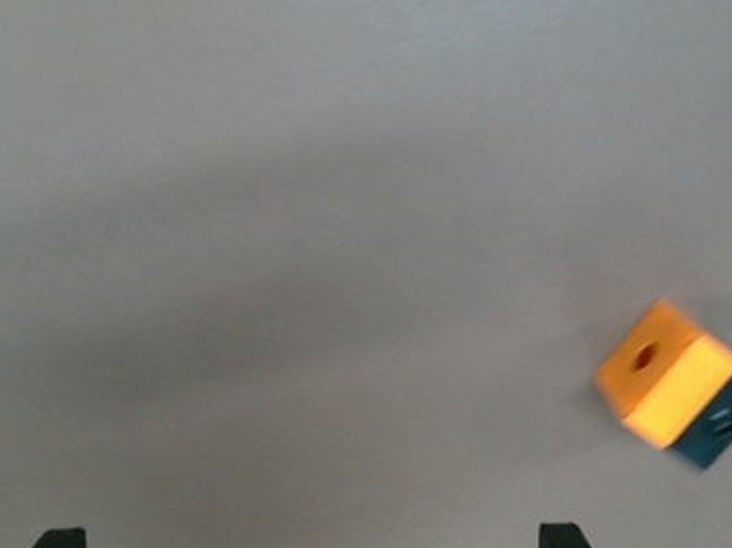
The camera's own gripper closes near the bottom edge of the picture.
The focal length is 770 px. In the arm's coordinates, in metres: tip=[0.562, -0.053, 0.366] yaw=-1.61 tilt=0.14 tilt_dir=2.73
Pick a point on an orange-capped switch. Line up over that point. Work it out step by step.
Orange-capped switch: pixel (679, 388)
Going straight down, the gripper lands at: (369, 215)
Offset right in the image ≈ 0.193 m
Offset up in the image ≈ -0.098 m
Image right, in the arm's axes = (cos(yaw), sin(yaw)) = (cos(-1.61), sin(-1.61)) = (-0.039, -0.999)
Image up, in the arm's axes = (-sin(yaw), cos(yaw)) = (0.999, -0.039)
Move = offset right * image right + offset up * image up = 0.193 * (-0.039, -0.999) + (-0.098) * (0.999, -0.039) = (-0.105, -0.189) m
Goal = tip + move = (0.562, -0.053) + (-0.105, -0.189) = (0.457, -0.242) m
Distance to move = sqrt((-0.105)^2 + (-0.189)^2) = 0.216 m
Lined up already (within 0.02 m)? 0.216 >= 0.02, so no
